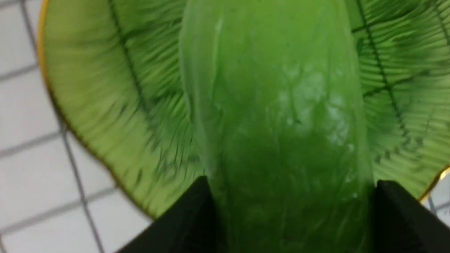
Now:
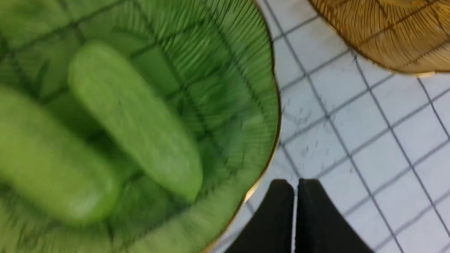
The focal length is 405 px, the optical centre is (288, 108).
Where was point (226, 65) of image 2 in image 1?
[424, 7]
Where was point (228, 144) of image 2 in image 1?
[411, 106]
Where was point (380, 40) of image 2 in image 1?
out of view
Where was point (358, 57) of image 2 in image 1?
out of view
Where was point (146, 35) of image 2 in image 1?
out of view
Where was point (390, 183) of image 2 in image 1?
out of view
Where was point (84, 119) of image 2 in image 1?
hidden
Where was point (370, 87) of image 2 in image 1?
out of view
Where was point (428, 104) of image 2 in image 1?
out of view
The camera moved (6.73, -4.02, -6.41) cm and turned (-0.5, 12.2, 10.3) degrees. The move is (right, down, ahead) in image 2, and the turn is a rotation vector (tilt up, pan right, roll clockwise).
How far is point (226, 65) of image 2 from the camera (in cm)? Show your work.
Same point in image 1: (424, 7)
Lens distortion: small
Without the rotation = (424, 7) rotated by (0.5, -12.2, -10.3) degrees = (314, -7)
Shift in x = 314 - 226 = 88 px
Pixels from centre = 314 - 288 = 26 px
Depth = (focal length * move right - pixels from centre * move ahead) / shift = (405 * 6.73 - 26 * (-6.41)) / 88 = (2725.65 - (-166.66)) / 88 = 2892.31 / 88 = 32.9 cm
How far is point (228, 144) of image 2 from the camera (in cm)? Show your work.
Same point in image 1: (411, 106)
Lens distortion: small
Without the rotation = (411, 106) rotated by (0.5, -12.2, -10.3) degrees = (319, 89)
Shift in x = 319 - 228 = 91 px
Pixels from centre = 319 - 288 = 31 px
Depth = (focal length * move right - pixels from centre * move ahead) / shift = (405 * 6.73 - 31 * (-6.41)) / 91 = (2725.65 - (-198.71)) / 91 = 2924.36 / 91 = 32.1 cm
